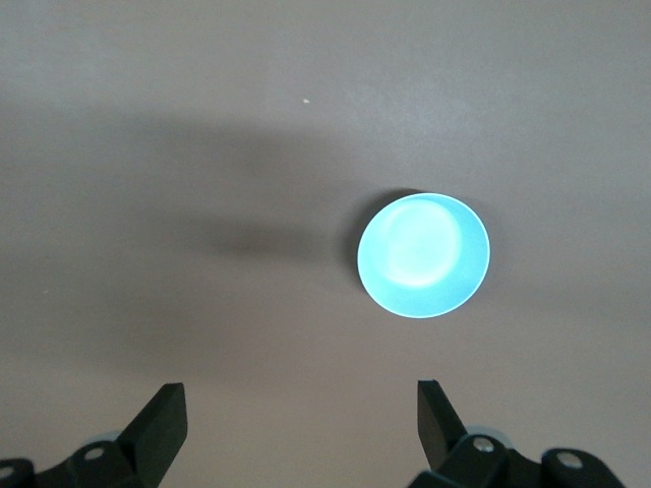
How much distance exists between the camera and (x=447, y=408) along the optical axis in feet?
0.41

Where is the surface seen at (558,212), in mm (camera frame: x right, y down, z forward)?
(225, -32, 381)

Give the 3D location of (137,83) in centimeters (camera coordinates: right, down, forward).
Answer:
(-17.5, -14.9, 36.0)

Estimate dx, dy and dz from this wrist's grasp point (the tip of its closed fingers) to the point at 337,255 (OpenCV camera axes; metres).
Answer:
(0.020, -0.050, 0.234)

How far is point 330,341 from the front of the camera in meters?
0.42

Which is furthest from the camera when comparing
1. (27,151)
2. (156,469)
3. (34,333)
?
(34,333)

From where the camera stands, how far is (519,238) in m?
0.39

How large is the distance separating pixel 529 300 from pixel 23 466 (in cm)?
41.9

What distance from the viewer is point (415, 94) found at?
0.36 m

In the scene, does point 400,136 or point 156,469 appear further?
point 400,136

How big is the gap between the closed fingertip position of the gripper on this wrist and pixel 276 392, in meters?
0.30

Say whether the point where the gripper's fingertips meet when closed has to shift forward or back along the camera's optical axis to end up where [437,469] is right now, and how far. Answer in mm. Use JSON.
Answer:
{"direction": "back", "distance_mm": 71}

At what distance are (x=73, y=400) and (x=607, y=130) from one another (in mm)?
629

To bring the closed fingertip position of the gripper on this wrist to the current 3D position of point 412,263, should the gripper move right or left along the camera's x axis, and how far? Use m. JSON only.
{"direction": "right", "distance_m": 0.095}

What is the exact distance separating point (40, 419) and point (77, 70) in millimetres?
396

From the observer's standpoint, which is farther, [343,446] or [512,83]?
[343,446]

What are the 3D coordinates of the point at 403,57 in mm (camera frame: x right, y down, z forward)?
(67, -167, 347)

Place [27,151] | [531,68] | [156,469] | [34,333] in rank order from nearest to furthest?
[156,469], [531,68], [27,151], [34,333]

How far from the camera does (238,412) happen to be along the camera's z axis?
451mm

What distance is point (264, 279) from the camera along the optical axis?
0.41 m

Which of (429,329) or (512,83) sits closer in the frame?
(512,83)

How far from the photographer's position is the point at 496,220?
384 millimetres

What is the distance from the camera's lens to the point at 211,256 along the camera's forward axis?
40.2cm

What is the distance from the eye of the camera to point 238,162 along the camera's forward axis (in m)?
0.38

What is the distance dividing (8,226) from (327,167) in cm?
33.2

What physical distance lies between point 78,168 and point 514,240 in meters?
0.43

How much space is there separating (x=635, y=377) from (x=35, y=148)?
2.181 ft
